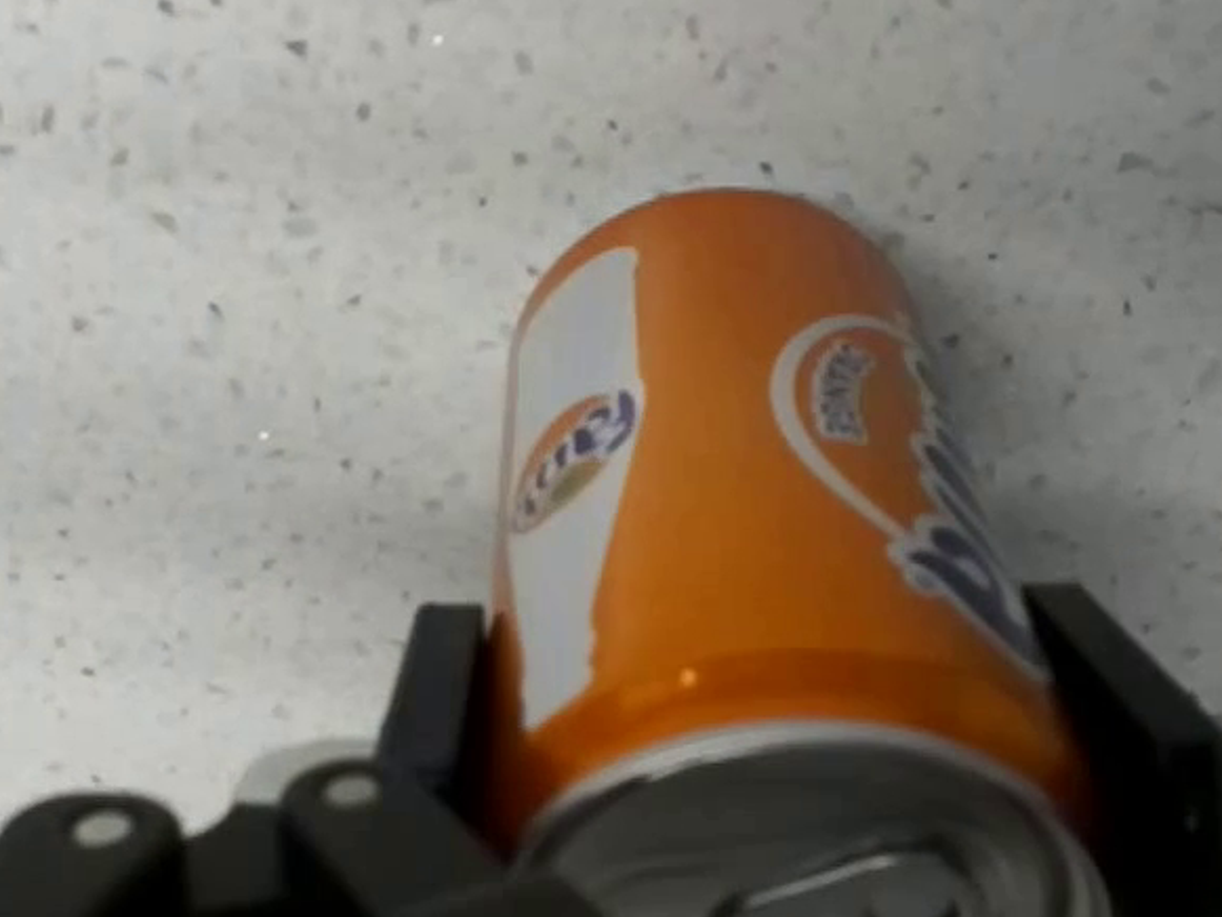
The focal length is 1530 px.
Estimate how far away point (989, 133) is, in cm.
19.5
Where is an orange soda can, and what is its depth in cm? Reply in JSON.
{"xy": [781, 754], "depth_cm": 12.9}
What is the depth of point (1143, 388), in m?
0.214
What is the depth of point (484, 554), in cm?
24.4
